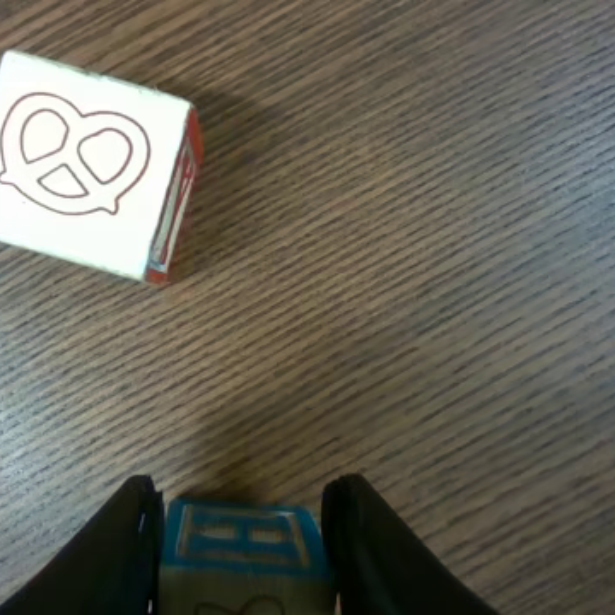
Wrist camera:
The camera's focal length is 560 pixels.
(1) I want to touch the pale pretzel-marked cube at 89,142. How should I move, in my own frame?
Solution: left by 24 millimetres, up by 57 millimetres, forward by 18 millimetres
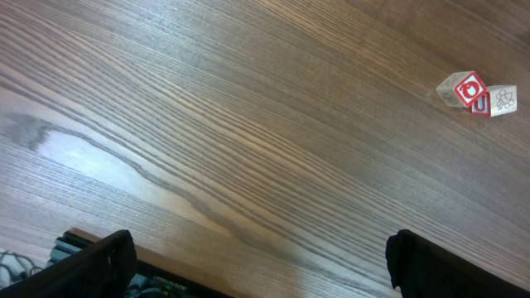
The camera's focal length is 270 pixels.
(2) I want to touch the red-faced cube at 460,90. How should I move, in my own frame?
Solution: right by 218 millimetres, up by 1 millimetre, forward by 226 millimetres
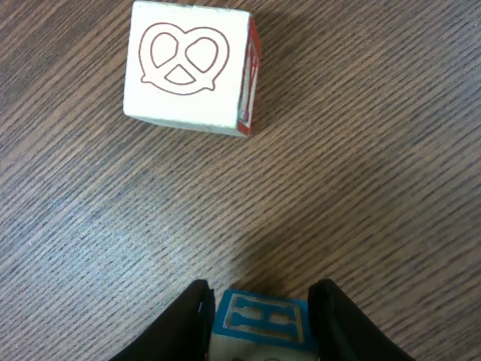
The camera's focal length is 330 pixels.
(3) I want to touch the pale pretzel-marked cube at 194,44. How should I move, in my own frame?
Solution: left by 17 millimetres, up by 67 millimetres, forward by 17 millimetres
